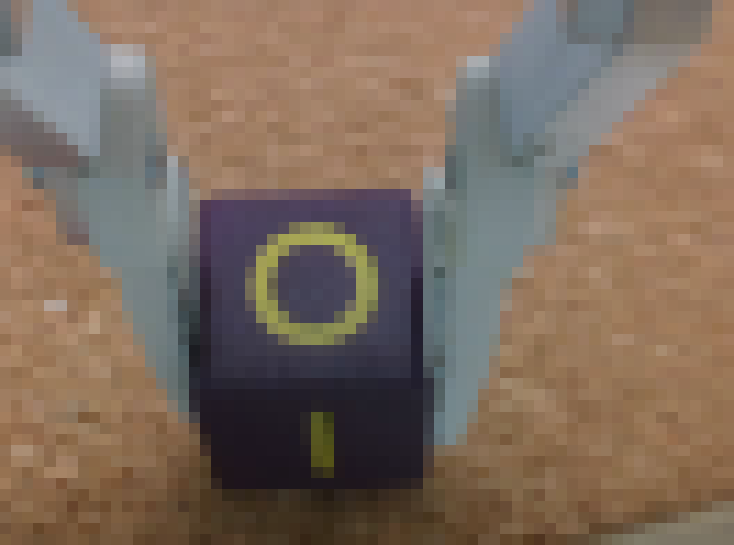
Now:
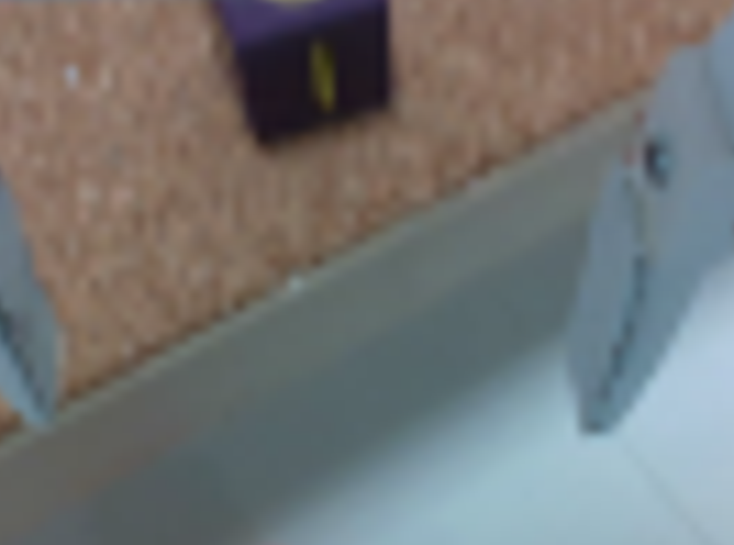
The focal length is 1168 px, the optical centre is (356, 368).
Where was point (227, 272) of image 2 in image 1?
out of view
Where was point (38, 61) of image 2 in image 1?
[24, 283]
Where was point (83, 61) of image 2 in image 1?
[74, 295]
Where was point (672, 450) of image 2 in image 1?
out of view
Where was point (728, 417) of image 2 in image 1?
out of view
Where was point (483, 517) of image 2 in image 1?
out of view
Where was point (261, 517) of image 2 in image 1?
out of view
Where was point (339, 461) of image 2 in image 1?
out of view
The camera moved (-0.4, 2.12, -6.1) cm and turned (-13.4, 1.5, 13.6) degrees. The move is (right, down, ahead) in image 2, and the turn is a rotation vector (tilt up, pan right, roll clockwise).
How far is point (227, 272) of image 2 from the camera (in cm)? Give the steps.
Same point in image 1: out of view, so can't triangulate
Depth by eye ~ 25.5 cm
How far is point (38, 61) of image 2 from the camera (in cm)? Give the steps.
Same point in image 1: (24, 283)
Lens distortion: small
Without the rotation = (24, 283) rotated by (13.4, -1.5, -13.6) degrees = (-67, 89)
Disparity in x = -67 - 38 = -105 px
Pixels from centre = -67 - 356 = -423 px
Depth = (focal length * move right - pixels from centre * move ahead) / disparity = (1168 * (-0.4) - (-423) * (-6.1)) / (-105) = (-467.2 - 2580.3) / (-105) = -3047.5 / (-105) = 29.0 cm
